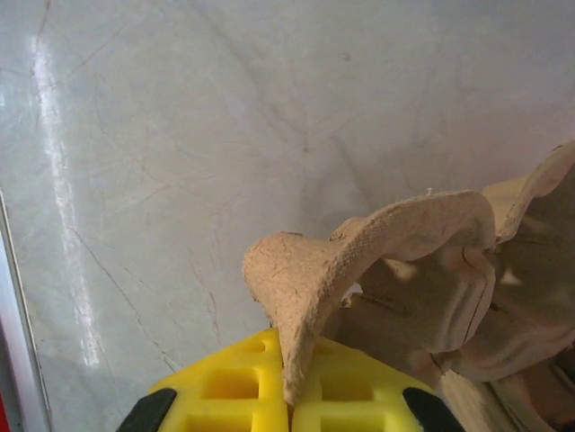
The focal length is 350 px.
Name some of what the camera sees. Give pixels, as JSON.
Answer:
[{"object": "cup carrier", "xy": [358, 270]}]

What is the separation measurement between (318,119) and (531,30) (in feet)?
0.48

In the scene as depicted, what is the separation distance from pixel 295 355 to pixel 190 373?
2.1cm

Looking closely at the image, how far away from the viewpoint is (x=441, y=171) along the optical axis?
21.9 centimetres

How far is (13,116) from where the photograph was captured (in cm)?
16.0

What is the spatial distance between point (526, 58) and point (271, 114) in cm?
16.6

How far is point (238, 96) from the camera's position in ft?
0.60

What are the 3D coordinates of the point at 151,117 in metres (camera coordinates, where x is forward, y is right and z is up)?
(0.174, -0.065, 0.049)

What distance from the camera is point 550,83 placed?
0.23 meters

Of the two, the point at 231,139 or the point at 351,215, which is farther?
the point at 351,215

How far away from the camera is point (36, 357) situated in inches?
7.20

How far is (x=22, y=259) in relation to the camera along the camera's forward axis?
0.17 m

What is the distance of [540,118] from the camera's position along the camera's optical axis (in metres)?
0.23

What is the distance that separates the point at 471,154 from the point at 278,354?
0.20m

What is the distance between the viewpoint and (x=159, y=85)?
6.76 inches

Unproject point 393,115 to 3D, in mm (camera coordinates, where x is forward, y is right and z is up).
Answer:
(204, 64, 59)

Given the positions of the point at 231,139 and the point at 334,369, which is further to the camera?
the point at 231,139

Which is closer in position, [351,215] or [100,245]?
[100,245]
